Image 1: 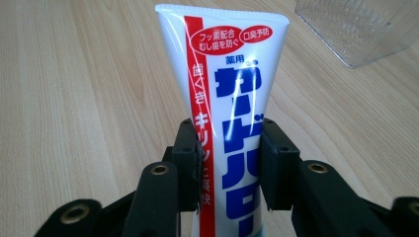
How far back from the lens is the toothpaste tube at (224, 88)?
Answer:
I'd estimate 3.0 in.
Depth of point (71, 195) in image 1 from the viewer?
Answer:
Its depth is about 6.2 in.
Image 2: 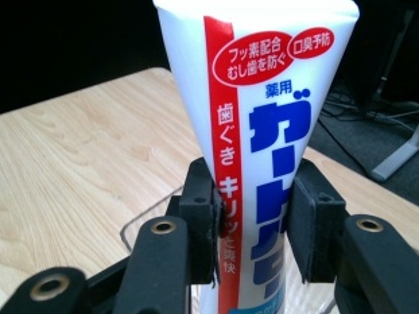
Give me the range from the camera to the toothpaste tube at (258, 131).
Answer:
3.0 in from the camera.
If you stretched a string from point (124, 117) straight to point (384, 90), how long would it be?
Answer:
75.8 in
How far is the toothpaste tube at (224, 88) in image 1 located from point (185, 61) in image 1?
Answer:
The distance is about 0.7 in.
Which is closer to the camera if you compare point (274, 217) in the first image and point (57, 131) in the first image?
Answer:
Point (274, 217) in the first image is nearer the lens.
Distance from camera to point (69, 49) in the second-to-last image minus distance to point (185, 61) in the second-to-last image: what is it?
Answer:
About 6.1 in further away.
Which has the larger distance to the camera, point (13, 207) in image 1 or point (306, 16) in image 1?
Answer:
The more distant is point (306, 16) in image 1.
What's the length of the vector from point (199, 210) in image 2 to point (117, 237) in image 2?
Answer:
Close to 9.9 in.
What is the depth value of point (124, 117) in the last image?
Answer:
It's 18.5 in away.
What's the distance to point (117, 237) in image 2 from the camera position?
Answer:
11.8 in.
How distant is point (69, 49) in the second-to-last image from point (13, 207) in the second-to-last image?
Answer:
They're about 6.2 in apart.
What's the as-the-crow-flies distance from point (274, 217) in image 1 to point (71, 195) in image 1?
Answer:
I get 5.8 in.
